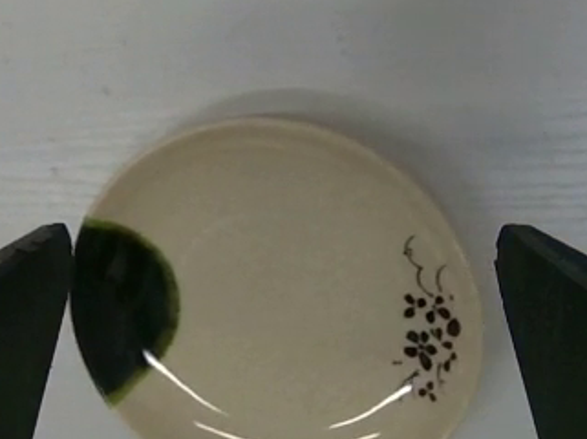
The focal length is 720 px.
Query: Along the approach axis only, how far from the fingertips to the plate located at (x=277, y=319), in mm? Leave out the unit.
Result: 47
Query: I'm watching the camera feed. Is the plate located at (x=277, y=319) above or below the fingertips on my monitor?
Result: below
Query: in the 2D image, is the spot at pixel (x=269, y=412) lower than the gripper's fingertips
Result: yes
